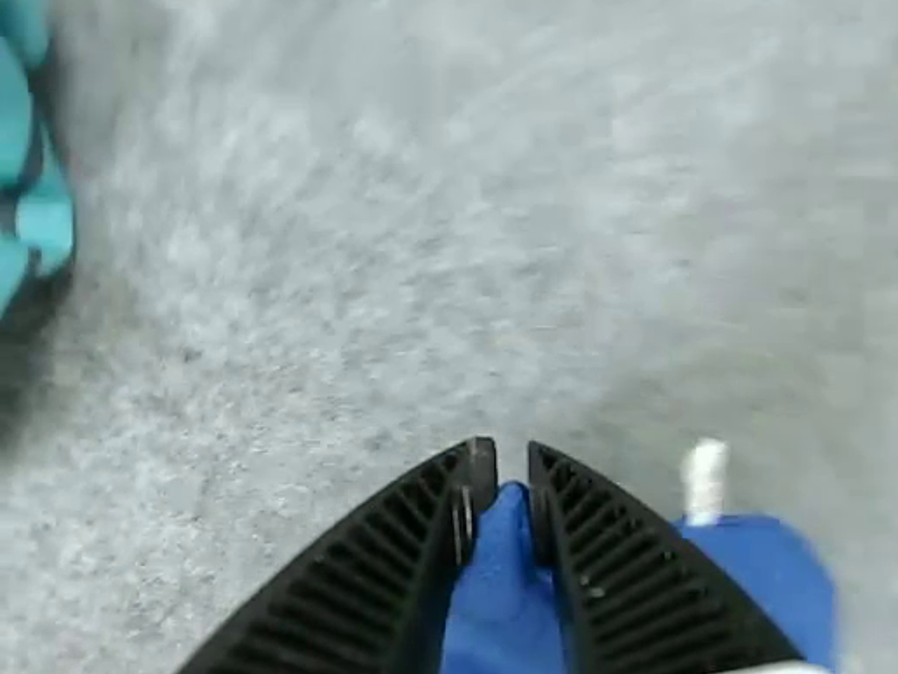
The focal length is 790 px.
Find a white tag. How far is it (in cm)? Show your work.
Position in the image: (705, 479)
Edge pixels: (681, 479), (724, 484)
Size in the image = √((724 - 681)² + (484 - 479)²) = 43 px
True size ≈ 1.4 cm
Distance from the camera = focal length × true size / size in the image = 790 × 1.4 / 43 = 25.7 cm
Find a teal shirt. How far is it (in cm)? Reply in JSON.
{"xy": [26, 185], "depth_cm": 17.4}
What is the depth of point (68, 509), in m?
0.20
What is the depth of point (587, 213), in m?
0.21
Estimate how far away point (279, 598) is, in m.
0.09
